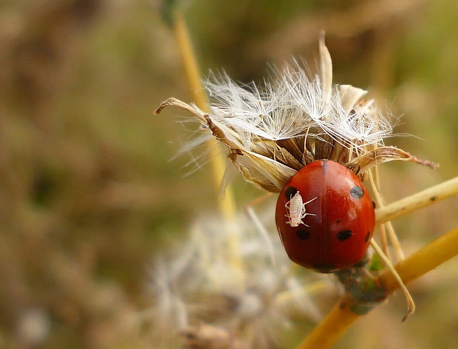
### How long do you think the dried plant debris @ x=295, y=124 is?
1.8 centimeters

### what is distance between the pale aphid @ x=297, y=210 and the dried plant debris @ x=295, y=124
0.7 centimeters

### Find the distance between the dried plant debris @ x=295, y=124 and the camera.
4.9 centimeters

